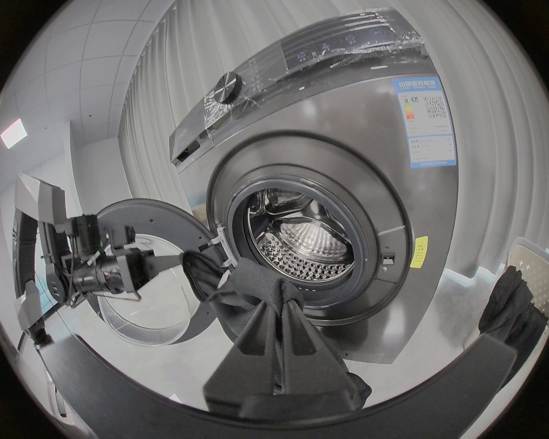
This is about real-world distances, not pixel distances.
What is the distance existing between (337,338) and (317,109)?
508 millimetres

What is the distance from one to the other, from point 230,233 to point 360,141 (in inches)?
12.94

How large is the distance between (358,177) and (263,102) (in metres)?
0.174

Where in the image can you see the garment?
(252, 286)

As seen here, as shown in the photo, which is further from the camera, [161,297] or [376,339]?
[161,297]

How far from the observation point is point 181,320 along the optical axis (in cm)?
33.2

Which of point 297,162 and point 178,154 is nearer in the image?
point 297,162

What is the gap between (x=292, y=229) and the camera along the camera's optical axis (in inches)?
25.18

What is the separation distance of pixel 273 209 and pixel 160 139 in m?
1.408

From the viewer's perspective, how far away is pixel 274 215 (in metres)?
0.654

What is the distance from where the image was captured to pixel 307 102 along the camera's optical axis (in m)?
0.161

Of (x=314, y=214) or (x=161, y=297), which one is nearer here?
(x=161, y=297)

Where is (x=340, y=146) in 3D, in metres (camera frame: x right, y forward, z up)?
(0.085, 0.170, 0.094)

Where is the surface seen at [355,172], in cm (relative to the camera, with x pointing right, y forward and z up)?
(10.7, 17.7, 6.2)

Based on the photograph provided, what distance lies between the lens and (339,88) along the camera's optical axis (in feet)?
0.440

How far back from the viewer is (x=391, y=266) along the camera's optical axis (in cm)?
19.5

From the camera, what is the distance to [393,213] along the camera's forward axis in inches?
6.63

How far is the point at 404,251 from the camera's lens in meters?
0.173
